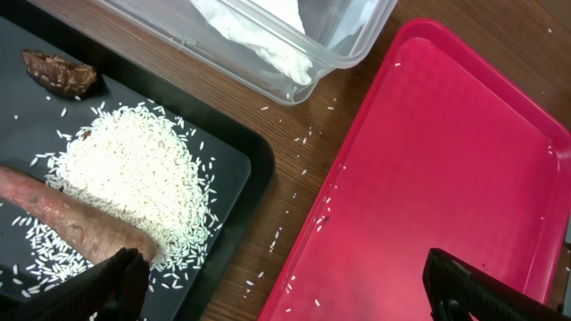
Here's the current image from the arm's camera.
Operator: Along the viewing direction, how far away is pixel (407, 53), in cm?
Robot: 31 cm
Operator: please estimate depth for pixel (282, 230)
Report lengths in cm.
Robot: 25 cm
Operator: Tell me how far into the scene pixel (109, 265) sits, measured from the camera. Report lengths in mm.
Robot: 78 mm
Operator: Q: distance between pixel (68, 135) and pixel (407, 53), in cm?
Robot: 32 cm
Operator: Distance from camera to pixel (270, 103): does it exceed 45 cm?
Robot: no
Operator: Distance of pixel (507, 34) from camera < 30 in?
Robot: yes
